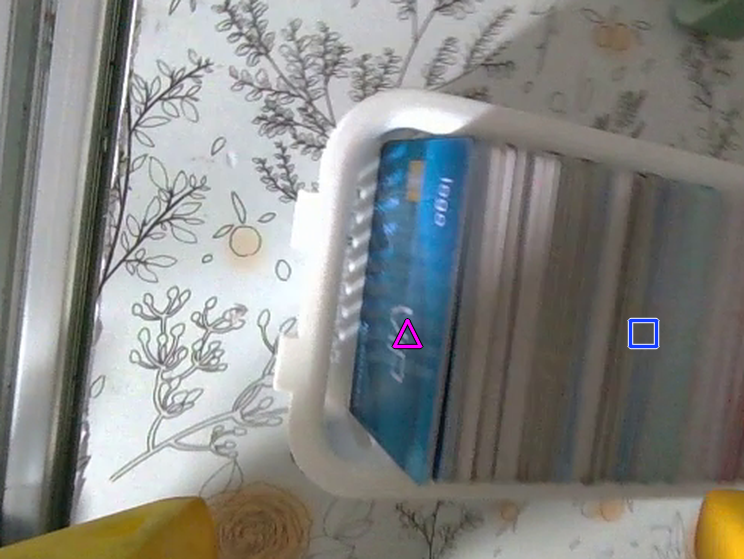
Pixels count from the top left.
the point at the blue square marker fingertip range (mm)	85
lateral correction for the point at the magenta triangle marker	left
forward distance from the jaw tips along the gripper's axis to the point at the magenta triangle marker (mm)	68
